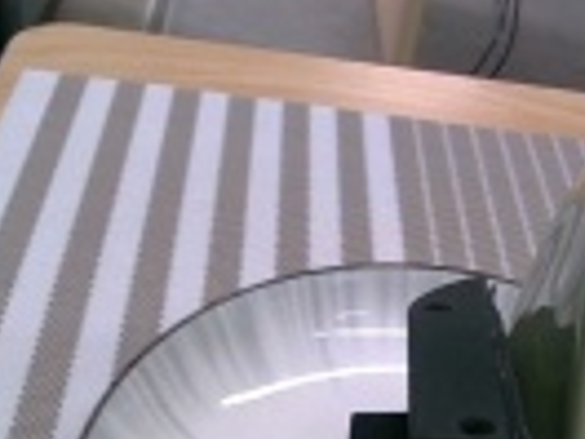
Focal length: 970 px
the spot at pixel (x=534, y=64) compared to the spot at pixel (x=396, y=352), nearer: The spot at pixel (x=396, y=352).
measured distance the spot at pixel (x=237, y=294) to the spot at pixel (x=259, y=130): 14.1 cm.
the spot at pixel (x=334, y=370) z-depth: 27.6 cm.
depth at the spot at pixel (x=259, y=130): 40.0 cm.
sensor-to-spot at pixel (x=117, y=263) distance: 32.4 cm.
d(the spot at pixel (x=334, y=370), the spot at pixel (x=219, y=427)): 3.9 cm.
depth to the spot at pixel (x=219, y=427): 25.5 cm.
